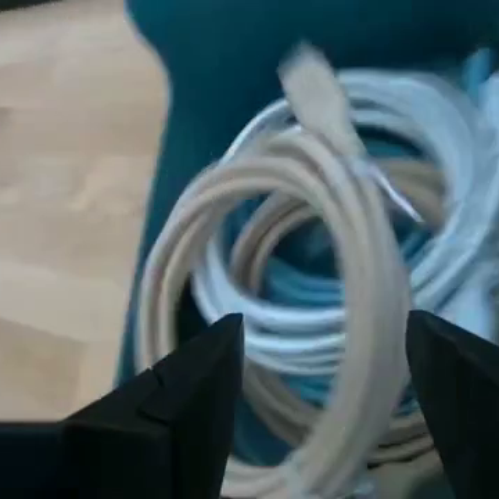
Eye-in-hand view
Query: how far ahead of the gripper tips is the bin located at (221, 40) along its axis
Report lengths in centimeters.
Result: 15.6
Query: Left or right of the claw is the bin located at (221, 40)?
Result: left
